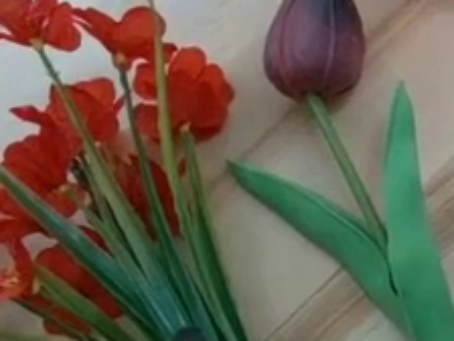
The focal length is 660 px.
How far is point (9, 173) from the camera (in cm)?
19.6
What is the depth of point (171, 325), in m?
0.20
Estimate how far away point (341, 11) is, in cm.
22.4
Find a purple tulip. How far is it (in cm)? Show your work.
Location: (317, 39)
Opposite edges: (266, 38), (365, 38)
Span in the image = 365 − 266 = 99 px
Actual span ≈ 3.4 cm
Depth = focal length × actual span / span in the image = 660 × 3.4 / 99 = 22.7 cm
